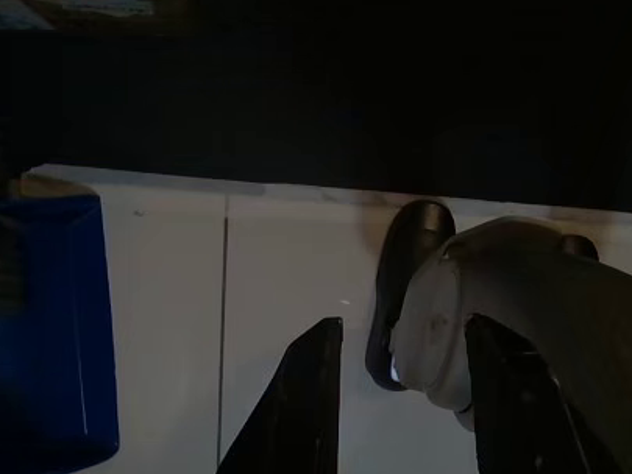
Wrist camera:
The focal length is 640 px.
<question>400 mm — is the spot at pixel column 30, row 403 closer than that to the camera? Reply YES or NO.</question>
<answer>NO</answer>
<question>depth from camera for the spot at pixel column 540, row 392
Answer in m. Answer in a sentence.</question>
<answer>Relative to the camera, the spot at pixel column 540, row 392 sits at a depth of 0.083 m.</answer>
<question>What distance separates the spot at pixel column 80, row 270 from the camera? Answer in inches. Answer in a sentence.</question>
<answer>The spot at pixel column 80, row 270 appears at a camera distance of 23.7 in.</answer>
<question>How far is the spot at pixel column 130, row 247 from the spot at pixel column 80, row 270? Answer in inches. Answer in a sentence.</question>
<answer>The spot at pixel column 80, row 270 lies at a distance from the spot at pixel column 130, row 247 of about 1.9 in.</answer>
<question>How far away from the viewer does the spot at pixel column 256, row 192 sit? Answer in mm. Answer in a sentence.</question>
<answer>The spot at pixel column 256, row 192 has a depth from the camera of 606 mm.</answer>
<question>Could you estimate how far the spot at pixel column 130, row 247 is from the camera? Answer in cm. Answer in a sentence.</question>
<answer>The spot at pixel column 130, row 247 sits 60.6 cm from the camera.</answer>
